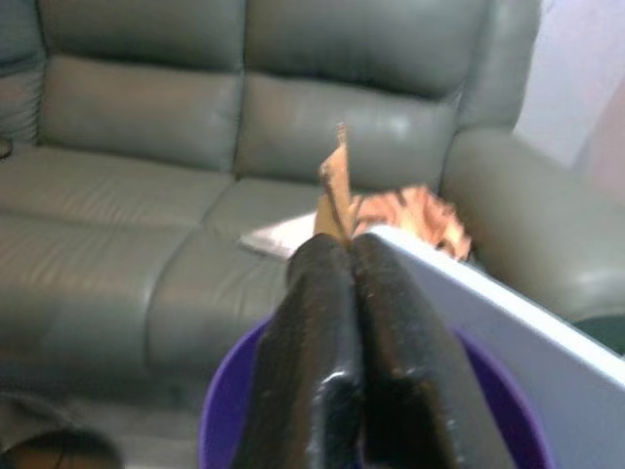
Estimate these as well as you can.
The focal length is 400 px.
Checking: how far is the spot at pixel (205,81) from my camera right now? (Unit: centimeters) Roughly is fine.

97 centimeters.

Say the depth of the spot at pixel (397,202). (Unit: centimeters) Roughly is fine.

85 centimeters.

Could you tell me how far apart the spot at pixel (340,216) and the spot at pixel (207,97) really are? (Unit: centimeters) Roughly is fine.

96 centimeters.

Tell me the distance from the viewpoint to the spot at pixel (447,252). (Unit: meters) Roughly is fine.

0.76 meters.

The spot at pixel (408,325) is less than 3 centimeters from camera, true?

No.

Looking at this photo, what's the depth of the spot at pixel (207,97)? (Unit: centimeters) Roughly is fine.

96 centimeters.

